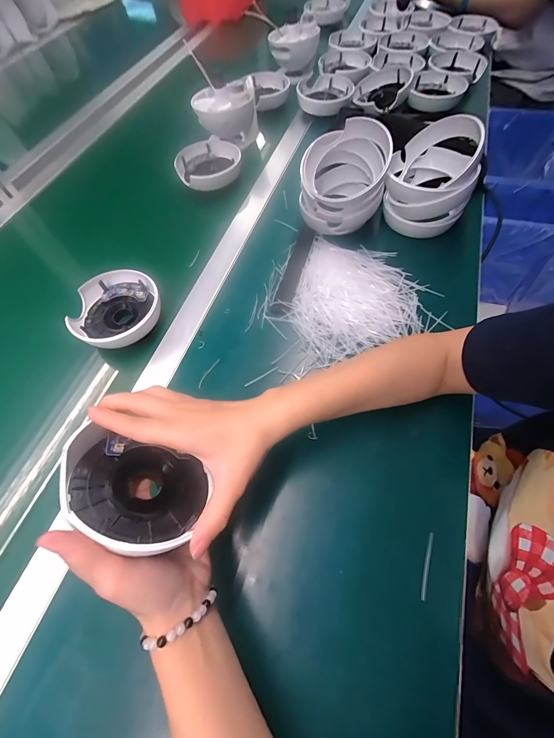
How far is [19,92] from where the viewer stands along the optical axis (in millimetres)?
967

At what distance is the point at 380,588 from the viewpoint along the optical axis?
271mm

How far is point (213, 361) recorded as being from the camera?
1.278 ft

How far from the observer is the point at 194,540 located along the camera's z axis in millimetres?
202

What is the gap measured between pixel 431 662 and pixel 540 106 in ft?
4.686

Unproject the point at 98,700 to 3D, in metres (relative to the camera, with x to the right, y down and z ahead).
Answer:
(-0.146, 0.271, 0.250)

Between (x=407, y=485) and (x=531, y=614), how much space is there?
0.397 ft

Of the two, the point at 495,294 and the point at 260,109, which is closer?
the point at 260,109

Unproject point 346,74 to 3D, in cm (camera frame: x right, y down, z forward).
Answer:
(15.1, -63.8, 65.9)

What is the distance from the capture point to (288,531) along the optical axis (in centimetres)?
29.7

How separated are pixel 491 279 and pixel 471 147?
0.501 meters

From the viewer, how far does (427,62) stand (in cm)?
66.8

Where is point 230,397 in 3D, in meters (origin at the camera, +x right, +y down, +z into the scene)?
(-0.057, 0.034, 0.370)

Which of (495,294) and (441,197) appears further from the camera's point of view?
(495,294)

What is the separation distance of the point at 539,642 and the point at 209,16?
169.7 cm

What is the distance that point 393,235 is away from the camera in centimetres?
48.9

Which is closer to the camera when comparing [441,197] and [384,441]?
[384,441]

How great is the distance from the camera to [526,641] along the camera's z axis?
0.650 feet

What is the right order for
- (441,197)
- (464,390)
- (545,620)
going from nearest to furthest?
(545,620)
(464,390)
(441,197)

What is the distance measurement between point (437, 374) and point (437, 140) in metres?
0.380

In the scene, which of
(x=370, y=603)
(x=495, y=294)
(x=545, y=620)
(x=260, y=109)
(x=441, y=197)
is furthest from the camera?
(x=495, y=294)

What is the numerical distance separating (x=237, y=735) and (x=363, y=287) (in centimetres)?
42.9

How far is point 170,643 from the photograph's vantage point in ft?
0.621
